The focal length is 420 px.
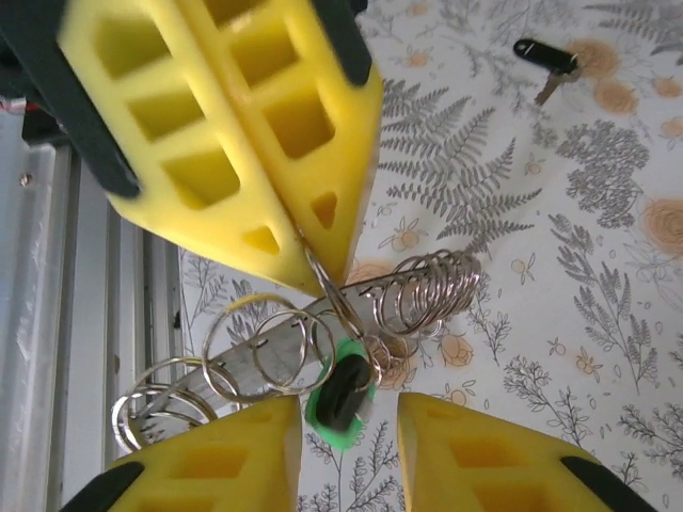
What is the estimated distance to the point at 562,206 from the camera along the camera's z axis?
0.868ft

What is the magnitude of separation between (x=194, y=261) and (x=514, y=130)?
0.23 m

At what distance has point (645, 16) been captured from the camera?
0.33 meters

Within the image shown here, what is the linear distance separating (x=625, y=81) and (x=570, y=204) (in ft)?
0.39

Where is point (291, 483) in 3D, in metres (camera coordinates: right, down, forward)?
(-0.010, 0.045, 0.081)

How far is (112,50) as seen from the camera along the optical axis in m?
0.07

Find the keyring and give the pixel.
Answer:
(261, 357)

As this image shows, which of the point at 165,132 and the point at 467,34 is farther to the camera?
the point at 467,34

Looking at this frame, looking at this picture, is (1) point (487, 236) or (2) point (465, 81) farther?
(2) point (465, 81)

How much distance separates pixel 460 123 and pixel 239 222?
26.1 centimetres

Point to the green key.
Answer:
(339, 400)

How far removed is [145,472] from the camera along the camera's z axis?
0.202 feet

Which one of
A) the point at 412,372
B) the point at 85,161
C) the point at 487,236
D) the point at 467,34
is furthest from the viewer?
the point at 467,34

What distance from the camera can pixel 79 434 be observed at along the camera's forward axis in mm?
225

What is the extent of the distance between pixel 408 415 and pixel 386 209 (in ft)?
0.66

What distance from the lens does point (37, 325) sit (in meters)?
0.25

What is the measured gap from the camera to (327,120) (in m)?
0.07

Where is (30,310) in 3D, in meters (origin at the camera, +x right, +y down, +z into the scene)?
(-0.194, 0.034, 0.254)

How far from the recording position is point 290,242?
0.238 ft
